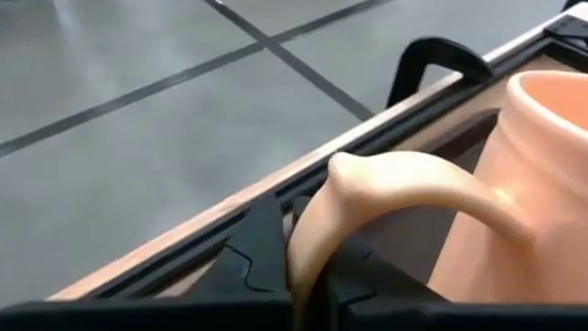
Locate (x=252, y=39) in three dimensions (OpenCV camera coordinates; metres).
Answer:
(-0.221, -0.662, 2.173)

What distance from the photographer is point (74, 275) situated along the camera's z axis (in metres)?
1.220

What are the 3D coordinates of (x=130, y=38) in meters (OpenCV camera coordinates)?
(-0.877, -0.681, 2.154)

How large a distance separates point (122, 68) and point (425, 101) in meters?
1.848

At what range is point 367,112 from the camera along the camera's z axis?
179.3cm

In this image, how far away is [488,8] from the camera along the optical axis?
8.055 feet

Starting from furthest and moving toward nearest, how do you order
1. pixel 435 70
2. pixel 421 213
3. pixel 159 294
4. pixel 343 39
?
pixel 343 39
pixel 435 70
pixel 421 213
pixel 159 294

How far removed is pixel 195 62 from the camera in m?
2.019

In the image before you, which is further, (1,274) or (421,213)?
(1,274)

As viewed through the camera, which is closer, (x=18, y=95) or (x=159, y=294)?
(x=159, y=294)

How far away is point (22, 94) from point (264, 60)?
3.738ft

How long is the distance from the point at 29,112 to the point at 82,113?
24.3 cm

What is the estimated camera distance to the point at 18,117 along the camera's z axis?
1.706m

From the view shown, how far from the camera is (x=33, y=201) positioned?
140.8cm

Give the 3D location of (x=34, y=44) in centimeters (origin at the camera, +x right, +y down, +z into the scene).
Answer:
(-137.9, -64.0, 208.4)

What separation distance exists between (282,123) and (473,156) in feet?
4.320

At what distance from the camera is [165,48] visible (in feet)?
6.872

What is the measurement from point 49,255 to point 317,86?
1.255m

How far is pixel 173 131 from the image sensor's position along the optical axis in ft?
5.494

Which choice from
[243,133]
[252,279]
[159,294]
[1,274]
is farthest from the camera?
[243,133]

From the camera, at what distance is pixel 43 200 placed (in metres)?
1.415

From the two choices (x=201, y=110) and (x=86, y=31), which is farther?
(x=86, y=31)

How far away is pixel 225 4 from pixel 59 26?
952 millimetres
